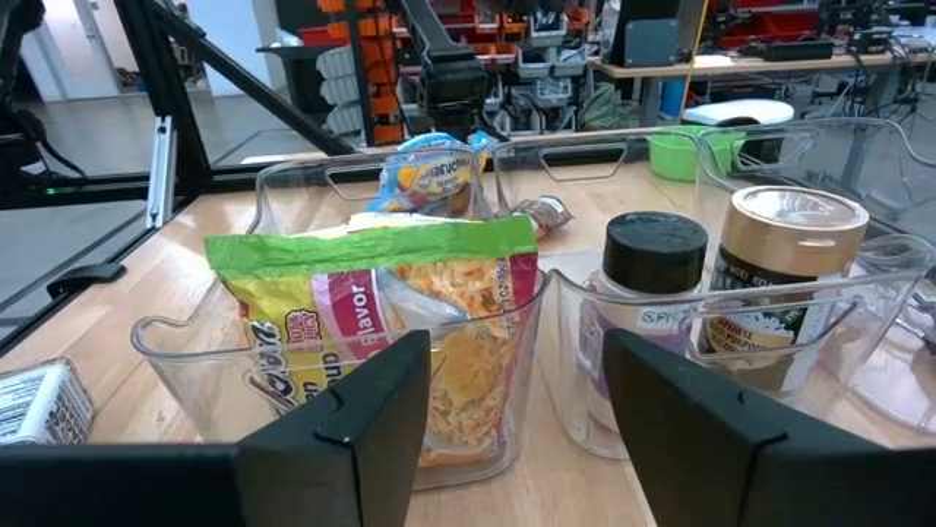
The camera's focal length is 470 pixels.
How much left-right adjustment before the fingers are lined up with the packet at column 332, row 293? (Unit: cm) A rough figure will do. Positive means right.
-6

